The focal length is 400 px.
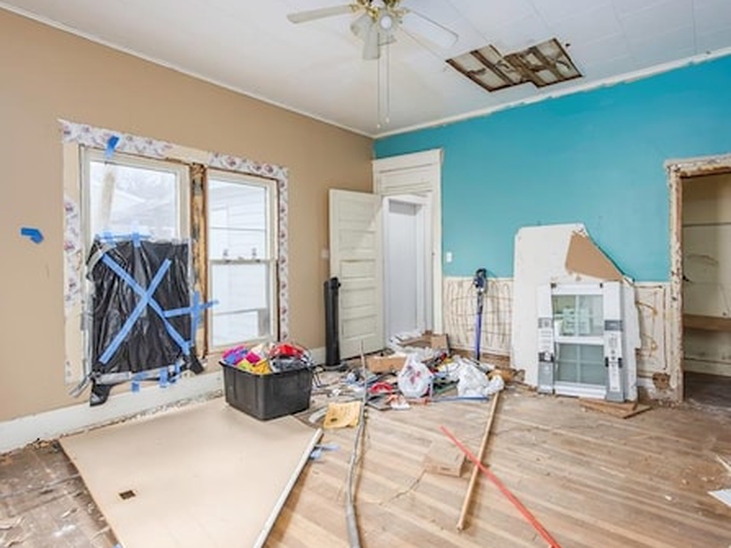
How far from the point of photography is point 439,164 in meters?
4.88

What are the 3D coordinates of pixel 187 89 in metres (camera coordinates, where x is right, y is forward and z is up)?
(-1.57, 3.87, 1.69)

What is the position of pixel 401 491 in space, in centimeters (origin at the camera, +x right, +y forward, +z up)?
(22, 225, -119)

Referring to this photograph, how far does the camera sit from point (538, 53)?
3.19 m

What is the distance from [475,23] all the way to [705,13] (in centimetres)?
163

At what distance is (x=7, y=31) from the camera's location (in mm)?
3029

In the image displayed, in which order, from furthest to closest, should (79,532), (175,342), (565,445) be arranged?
1. (175,342)
2. (565,445)
3. (79,532)

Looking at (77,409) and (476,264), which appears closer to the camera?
(77,409)

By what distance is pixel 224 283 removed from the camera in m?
4.24

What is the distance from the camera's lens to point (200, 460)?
2.77 m

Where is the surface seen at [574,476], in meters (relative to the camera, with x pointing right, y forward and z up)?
(1.24, 2.24, -1.18)

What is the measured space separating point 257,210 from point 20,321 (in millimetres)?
2127

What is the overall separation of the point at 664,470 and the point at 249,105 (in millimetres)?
4621

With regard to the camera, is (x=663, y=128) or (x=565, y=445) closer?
(x=565, y=445)

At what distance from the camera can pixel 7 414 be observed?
10.2 feet

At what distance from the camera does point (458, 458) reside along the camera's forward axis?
2.47 m

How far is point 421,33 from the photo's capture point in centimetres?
253

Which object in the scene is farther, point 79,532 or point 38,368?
point 38,368

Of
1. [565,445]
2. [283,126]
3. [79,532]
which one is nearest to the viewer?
[79,532]

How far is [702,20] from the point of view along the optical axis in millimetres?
2587

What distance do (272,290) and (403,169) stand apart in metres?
2.27

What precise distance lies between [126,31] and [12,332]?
2.30 meters

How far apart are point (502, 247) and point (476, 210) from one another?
553 millimetres
